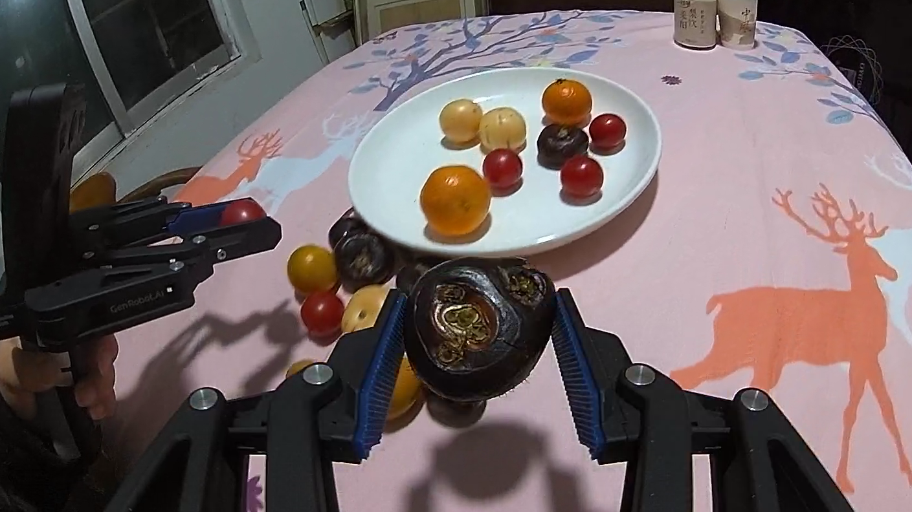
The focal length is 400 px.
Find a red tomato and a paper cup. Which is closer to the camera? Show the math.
Red tomato: at (580, 174), depth ≈ 26.9 cm
Paper cup: at (735, 4), depth ≈ 42.2 cm
Compare the depths: 26.9 < 42.2
Answer: red tomato
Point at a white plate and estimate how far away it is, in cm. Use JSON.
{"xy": [397, 156], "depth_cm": 36.7}
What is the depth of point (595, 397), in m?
0.070
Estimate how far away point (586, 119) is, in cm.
36.1
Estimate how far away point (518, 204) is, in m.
0.293
